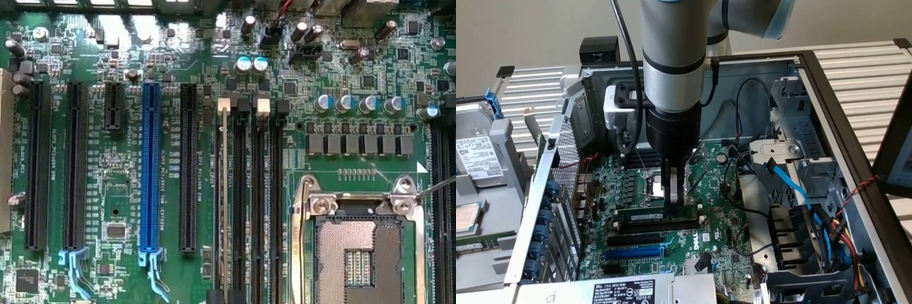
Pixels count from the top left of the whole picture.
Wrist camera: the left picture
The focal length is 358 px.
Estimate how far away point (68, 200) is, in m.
0.193
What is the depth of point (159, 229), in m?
0.198
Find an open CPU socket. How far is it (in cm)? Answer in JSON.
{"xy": [357, 264], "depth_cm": 19.9}
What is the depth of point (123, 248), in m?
0.197
